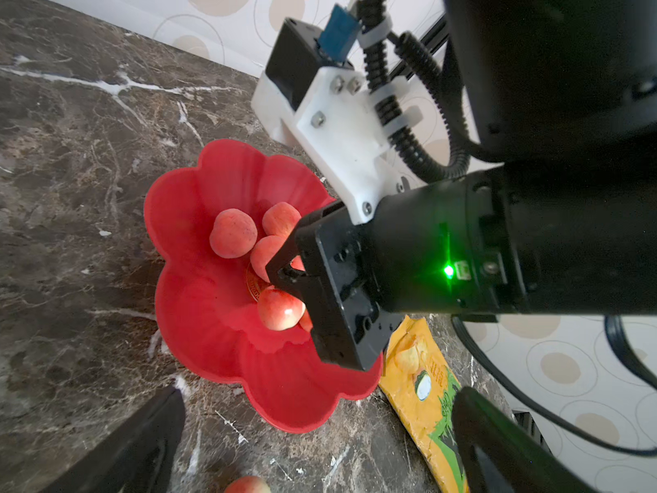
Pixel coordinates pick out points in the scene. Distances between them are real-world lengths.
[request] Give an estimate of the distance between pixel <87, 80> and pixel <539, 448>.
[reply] 37.9 cm
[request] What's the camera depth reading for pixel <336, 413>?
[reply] 27.3 cm
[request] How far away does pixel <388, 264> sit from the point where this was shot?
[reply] 12.3 cm
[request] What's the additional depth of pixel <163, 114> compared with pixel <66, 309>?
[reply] 11.9 cm
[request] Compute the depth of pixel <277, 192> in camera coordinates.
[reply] 31.8 cm
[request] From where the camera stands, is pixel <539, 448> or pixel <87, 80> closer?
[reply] pixel <539, 448>
